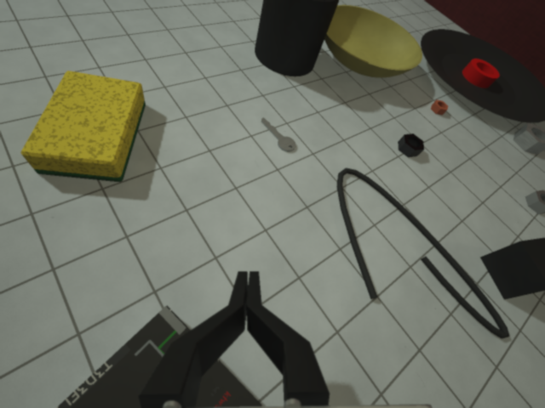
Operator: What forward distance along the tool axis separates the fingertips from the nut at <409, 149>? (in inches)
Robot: 8.2 inches
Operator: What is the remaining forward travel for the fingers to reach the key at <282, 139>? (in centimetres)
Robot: 18.5 centimetres
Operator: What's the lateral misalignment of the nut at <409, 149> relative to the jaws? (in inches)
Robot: right 7.1 inches
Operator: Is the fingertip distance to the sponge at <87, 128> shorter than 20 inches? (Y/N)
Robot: Y
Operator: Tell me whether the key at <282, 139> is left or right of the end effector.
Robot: right
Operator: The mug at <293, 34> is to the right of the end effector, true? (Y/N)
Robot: Y
